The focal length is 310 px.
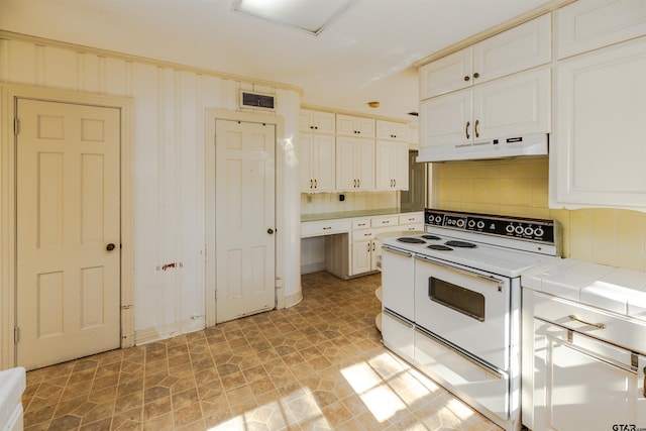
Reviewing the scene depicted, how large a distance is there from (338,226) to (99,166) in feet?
9.01

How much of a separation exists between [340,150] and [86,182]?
3014 millimetres

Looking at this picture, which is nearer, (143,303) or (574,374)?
(574,374)

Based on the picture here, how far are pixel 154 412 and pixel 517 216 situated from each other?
8.98 feet

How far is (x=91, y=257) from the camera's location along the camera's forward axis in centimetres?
250

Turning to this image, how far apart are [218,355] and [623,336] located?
2.53 meters

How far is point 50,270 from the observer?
237 centimetres

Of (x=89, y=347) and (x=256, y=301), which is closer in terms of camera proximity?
(x=89, y=347)

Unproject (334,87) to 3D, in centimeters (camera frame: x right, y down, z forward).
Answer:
(13, -140, 338)

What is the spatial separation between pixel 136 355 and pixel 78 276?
792mm

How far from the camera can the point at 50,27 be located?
210cm

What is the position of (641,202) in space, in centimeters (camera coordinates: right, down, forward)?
(154, -6, 150)

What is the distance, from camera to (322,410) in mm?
1903

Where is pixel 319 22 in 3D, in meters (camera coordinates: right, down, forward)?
(-0.02, -1.30, 2.08)

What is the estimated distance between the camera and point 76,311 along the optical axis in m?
2.47

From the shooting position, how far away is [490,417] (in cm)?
181

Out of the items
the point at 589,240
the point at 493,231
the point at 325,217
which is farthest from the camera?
the point at 325,217

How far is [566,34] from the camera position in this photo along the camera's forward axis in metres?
1.74

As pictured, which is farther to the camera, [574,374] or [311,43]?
[311,43]

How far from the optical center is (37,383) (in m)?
2.18

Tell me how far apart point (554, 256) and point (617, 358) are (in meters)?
0.74

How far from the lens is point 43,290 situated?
7.74ft

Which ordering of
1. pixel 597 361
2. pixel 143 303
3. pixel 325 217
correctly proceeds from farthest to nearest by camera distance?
pixel 325 217 > pixel 143 303 > pixel 597 361
